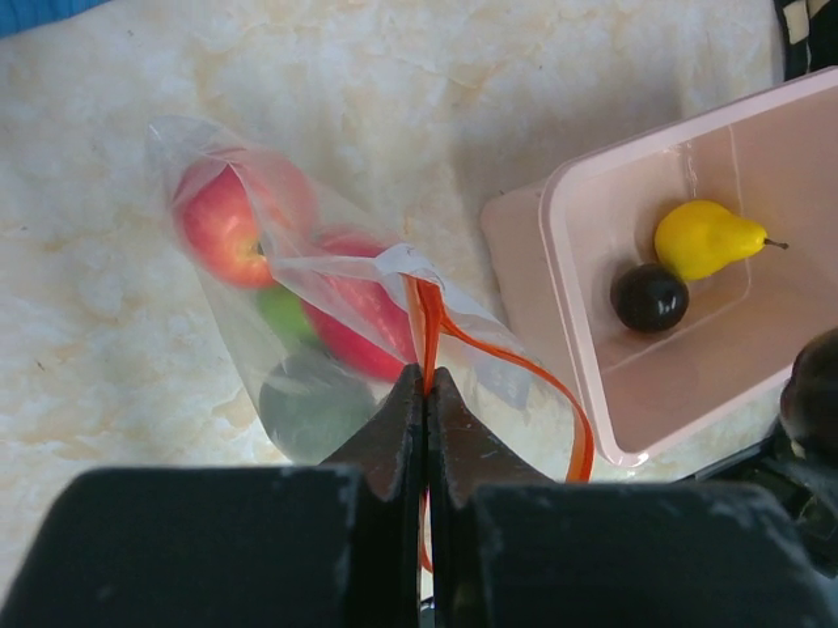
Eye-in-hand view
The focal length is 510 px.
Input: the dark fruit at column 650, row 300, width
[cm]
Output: 6.3
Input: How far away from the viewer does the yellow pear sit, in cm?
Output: 46.2
